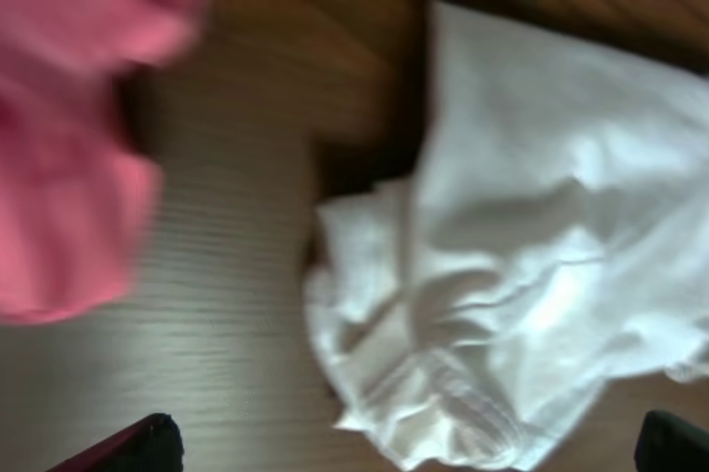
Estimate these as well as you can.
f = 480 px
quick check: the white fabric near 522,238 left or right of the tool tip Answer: right
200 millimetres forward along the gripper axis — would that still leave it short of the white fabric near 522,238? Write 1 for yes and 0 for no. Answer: 0
